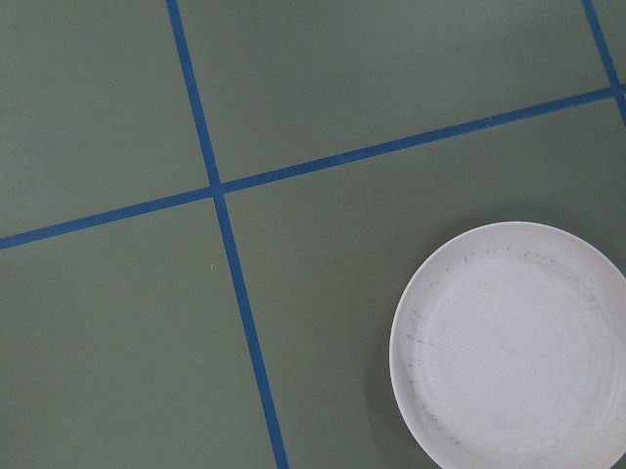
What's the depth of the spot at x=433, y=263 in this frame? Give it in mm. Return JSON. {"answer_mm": 407}
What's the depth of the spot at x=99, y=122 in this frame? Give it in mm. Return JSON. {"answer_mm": 426}
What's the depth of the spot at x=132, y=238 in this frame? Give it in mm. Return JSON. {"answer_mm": 415}
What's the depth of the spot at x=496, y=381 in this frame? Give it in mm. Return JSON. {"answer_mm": 409}
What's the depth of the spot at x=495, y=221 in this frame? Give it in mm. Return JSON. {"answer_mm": 431}
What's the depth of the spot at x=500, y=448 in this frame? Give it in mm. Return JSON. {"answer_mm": 399}
